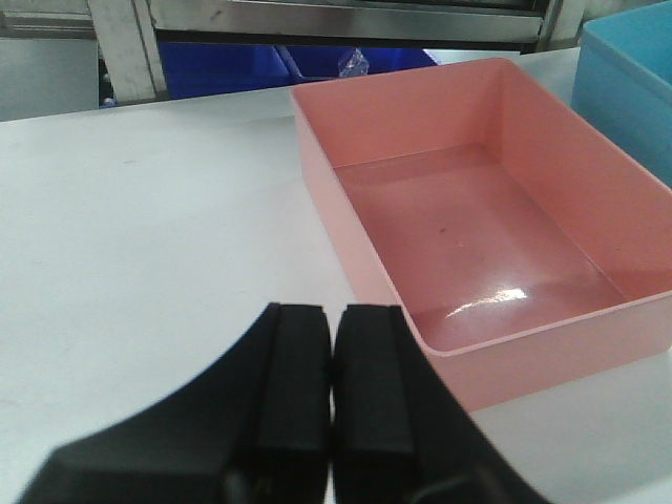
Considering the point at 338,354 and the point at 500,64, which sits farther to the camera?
the point at 500,64

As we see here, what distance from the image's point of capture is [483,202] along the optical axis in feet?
1.644

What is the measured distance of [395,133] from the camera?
52.6cm

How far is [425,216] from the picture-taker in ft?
1.595

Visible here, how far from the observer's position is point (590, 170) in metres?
0.432

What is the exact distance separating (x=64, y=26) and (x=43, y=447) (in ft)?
1.469

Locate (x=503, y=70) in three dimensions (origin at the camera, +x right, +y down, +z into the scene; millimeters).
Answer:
(176, -154, 513)

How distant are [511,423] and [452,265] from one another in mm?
139

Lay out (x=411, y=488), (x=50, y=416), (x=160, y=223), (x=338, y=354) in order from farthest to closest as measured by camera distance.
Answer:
(x=160, y=223) → (x=50, y=416) → (x=338, y=354) → (x=411, y=488)

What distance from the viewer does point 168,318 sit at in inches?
15.68

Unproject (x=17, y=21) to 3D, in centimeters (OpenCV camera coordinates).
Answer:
(-33.3, -22.5, 56.8)

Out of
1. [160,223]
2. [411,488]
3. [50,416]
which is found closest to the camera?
[411,488]

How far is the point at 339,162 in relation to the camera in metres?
0.529

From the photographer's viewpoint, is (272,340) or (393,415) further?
(272,340)

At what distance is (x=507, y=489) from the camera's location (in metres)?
0.063

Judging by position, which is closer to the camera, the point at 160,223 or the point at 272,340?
the point at 272,340

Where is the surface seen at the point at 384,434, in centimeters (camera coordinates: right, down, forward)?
(0.9, 2.9, 7.4)

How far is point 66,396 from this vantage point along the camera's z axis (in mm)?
352

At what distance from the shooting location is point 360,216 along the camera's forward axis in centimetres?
48.5

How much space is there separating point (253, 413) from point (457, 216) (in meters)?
0.434

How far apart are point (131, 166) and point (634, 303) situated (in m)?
0.444

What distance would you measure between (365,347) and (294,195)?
41.1 cm

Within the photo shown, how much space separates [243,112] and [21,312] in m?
0.313
